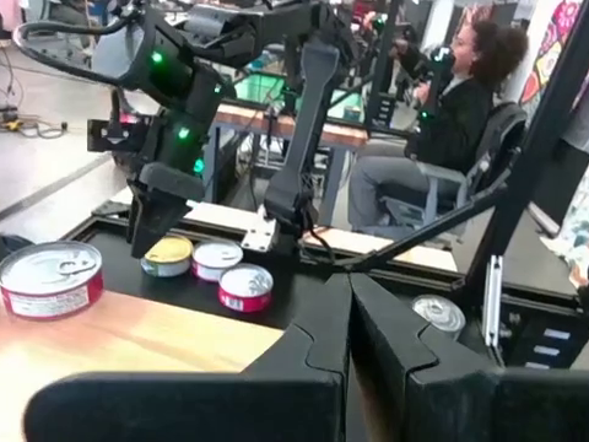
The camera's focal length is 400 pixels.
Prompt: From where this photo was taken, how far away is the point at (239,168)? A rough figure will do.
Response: 271 centimetres

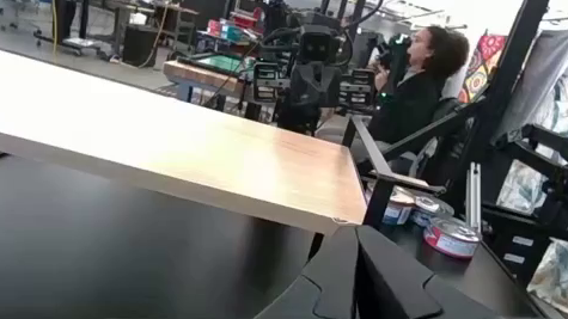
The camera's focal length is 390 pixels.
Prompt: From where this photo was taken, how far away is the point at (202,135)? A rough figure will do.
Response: 31 centimetres

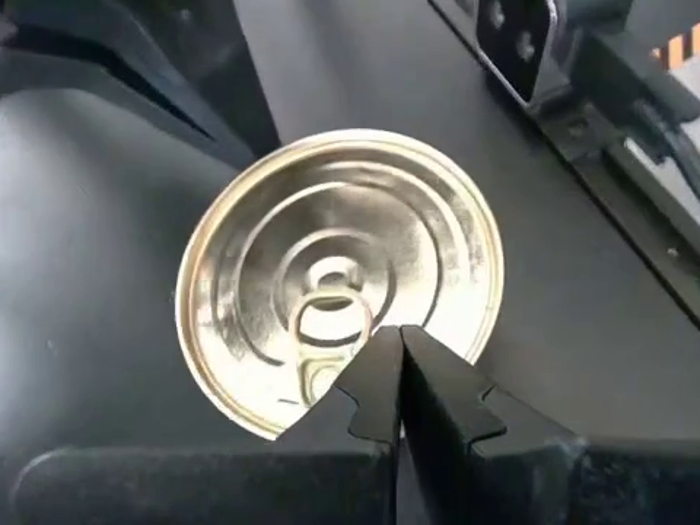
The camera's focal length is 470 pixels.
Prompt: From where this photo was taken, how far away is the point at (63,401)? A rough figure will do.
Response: 18 centimetres

